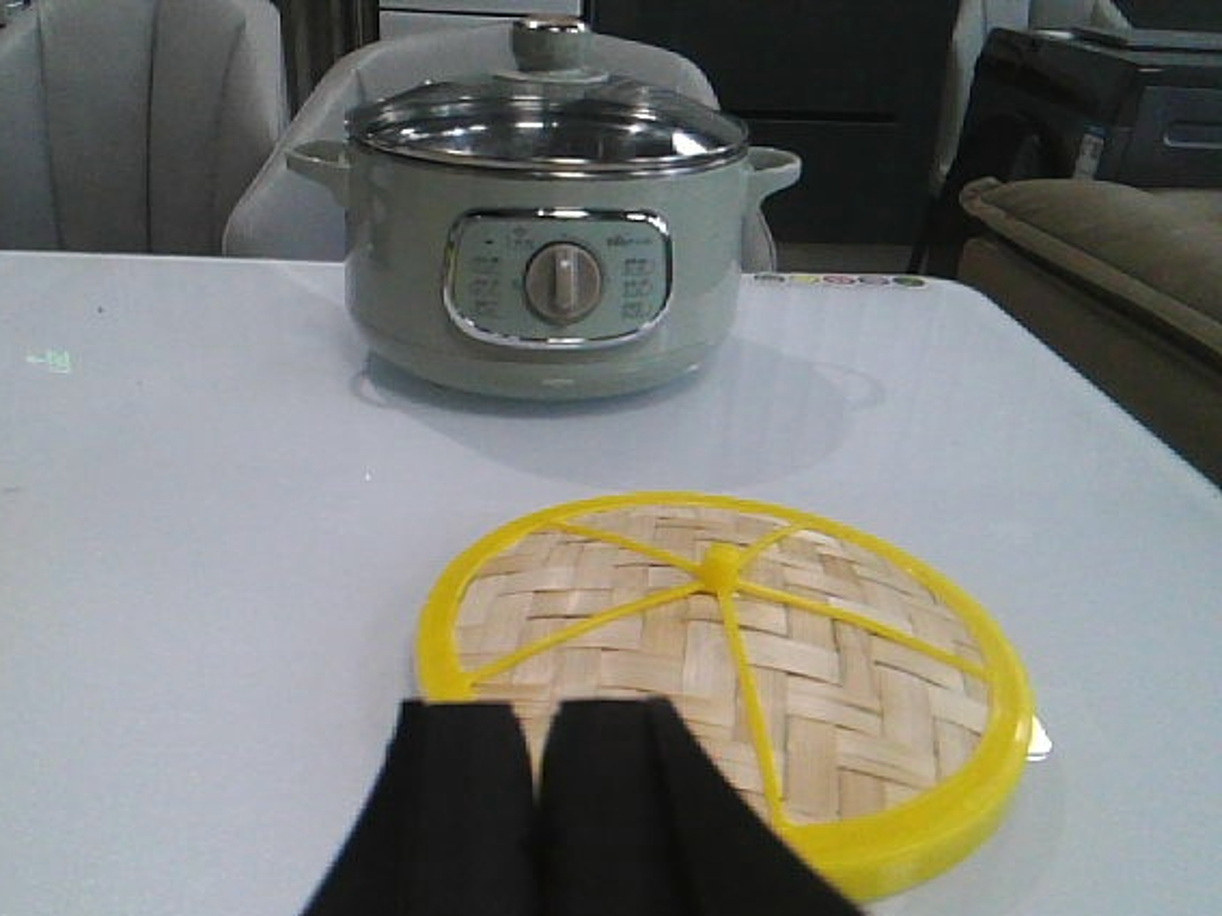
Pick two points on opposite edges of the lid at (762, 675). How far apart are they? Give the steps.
Physical size ≈ 21.5 cm
Edge pixels: (464, 552), (1018, 781)
Size in the image = √((1018 - 464)² + (781 - 552)²) = 599 px
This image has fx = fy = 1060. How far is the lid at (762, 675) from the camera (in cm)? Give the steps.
Depth = focal length · physical size / size in the image = 1060 · 21.5 / 599 = 38.0 cm
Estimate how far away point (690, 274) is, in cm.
58.1
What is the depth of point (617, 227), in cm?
54.4
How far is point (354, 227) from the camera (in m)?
0.607
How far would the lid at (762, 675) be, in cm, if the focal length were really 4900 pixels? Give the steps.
Depth = focal length · physical size / size in the image = 4900 · 21.5 / 599 = 175.9 cm
